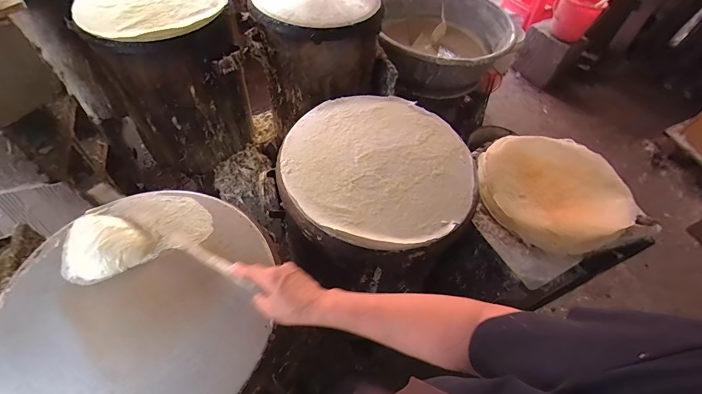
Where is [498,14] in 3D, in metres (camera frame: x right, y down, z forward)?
(0.600, -0.745, 1.405)

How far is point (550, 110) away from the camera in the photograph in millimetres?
2068

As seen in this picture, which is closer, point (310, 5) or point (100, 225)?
point (100, 225)

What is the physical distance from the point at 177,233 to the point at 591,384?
1.790 ft

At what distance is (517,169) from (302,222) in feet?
2.067

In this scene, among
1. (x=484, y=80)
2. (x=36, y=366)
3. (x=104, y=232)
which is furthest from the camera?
(x=484, y=80)

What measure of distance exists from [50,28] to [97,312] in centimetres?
102.3

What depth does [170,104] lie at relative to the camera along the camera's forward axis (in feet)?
3.263

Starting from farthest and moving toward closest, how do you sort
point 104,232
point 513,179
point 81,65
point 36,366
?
1. point 81,65
2. point 513,179
3. point 104,232
4. point 36,366

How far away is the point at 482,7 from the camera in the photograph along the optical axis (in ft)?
4.843

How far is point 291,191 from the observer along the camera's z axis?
24.29 inches

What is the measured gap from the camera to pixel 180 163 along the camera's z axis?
1170 millimetres

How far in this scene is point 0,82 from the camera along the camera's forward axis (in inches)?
30.03

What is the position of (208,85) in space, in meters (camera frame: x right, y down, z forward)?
(-0.412, -0.322, 1.005)

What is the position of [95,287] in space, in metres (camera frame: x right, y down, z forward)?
(-0.367, 0.131, 0.503)

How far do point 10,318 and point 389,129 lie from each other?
66.7 centimetres

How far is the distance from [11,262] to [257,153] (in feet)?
2.372

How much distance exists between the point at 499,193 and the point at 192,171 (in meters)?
0.983

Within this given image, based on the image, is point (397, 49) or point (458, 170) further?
point (397, 49)

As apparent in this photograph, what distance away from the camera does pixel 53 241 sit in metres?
0.539

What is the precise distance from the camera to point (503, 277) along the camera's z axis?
0.814m

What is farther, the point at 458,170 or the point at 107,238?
the point at 458,170

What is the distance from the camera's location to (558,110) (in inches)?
81.59
